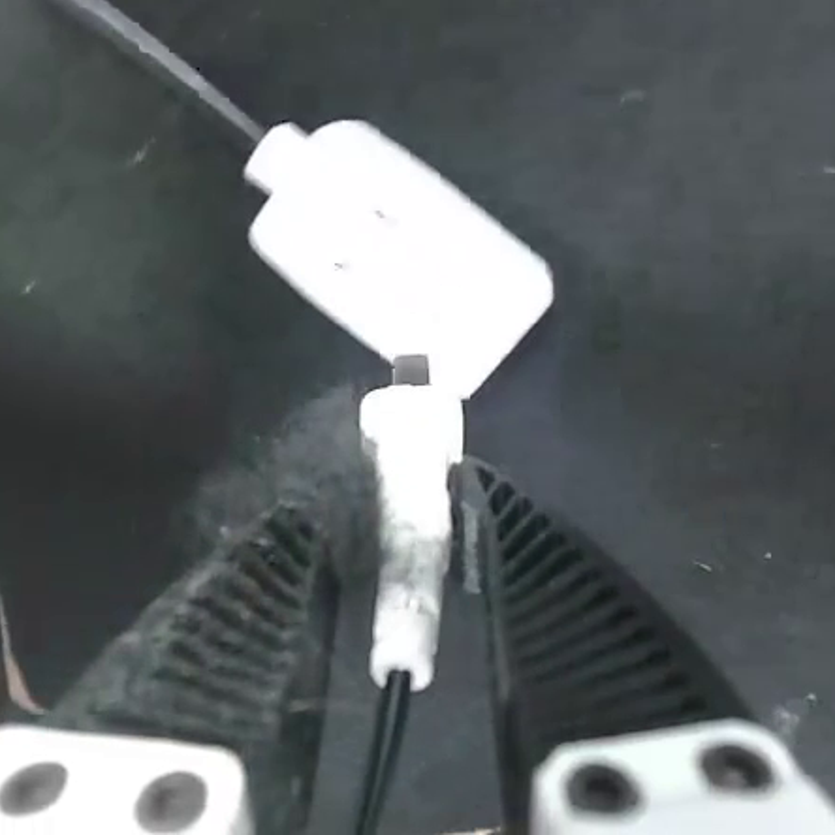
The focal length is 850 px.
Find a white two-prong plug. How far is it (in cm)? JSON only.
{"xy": [410, 442], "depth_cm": 12.3}
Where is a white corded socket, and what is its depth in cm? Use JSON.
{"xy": [399, 271], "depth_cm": 14.9}
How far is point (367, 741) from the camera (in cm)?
21.6
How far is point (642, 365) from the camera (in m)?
0.172
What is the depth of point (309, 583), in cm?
9.9
